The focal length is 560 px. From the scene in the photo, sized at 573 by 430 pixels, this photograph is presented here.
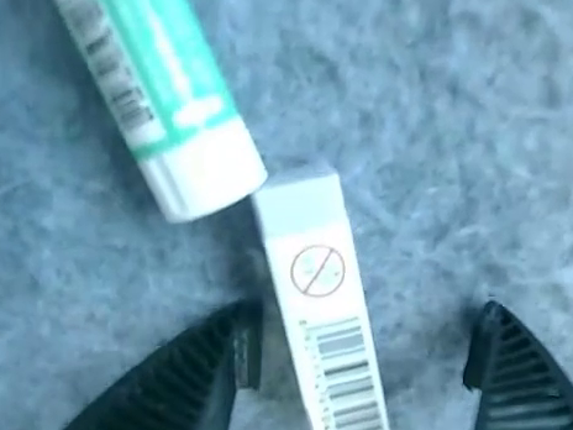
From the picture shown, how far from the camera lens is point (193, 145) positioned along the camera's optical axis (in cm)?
9.9

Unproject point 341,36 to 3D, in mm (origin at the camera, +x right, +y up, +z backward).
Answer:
(11, 36, -112)

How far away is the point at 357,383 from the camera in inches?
4.65

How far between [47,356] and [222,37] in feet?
0.257

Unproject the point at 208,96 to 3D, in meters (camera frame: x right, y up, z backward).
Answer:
(-0.014, 0.021, -0.099)

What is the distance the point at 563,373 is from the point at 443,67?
0.063 m

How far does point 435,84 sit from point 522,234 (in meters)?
0.040

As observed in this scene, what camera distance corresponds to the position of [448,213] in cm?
12.3

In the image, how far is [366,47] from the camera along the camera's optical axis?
0.371 feet

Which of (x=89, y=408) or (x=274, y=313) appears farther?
(x=274, y=313)

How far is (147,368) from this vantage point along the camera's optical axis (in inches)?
3.94

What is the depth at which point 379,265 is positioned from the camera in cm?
12.5

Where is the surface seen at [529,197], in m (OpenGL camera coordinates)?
(0.054, 0.004, -0.123)

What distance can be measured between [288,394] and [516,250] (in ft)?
0.205

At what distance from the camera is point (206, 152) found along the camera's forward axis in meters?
0.099

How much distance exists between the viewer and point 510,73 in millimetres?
116

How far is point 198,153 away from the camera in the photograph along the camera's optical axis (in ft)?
0.325

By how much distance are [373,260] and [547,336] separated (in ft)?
0.155

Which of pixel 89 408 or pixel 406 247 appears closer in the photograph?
pixel 89 408

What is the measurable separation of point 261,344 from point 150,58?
0.220ft
